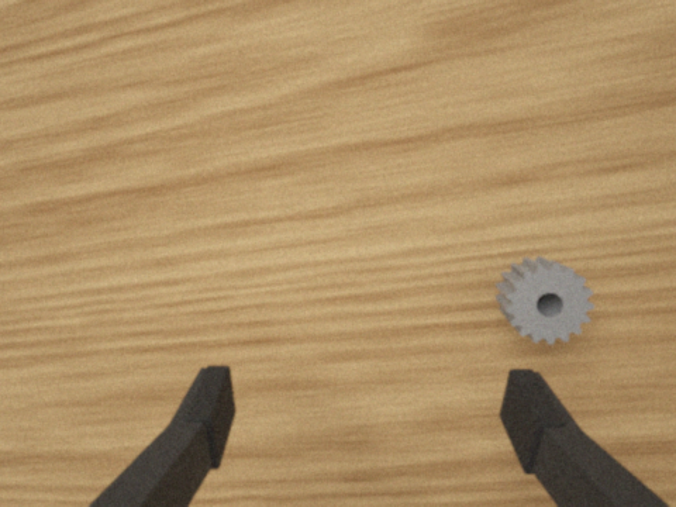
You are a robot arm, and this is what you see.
Q1. In the actual world, the gear at <551, 307> is how far from the surface at <231, 158>? No need to be exact. Reply in plain English.
A1. The distance from the gear at <551, 307> to the surface at <231, 158> is 143 mm.

Q2. What depth does the camera see the surface at <89, 459> at? No need to be exact. Reply in plain English.
A2. The distance between the lens and the surface at <89, 459> is 217 mm.

Q3. Range to the gear at <551, 307>? No need to be exact. Reply in plain English.
A3. Measured from the camera, the gear at <551, 307> is 161 mm away.

Q4. Please estimate how far the surface at <89, 459> lies from the surface at <423, 393>. No need to be exact. Reply in plain English.
A4. distance from the surface at <89, 459> to the surface at <423, 393> is roughly 175 mm

Q5. What depth does the camera see the surface at <302, 173> at? No need to be exact. Reply in plain English.
A5. The depth of the surface at <302, 173> is 179 mm.

Q6. What's the distance from my viewpoint to the surface at <189, 124>? No need to be exact. Reply in plain English.
A6. In this image, the depth of the surface at <189, 124> is roughly 184 mm.

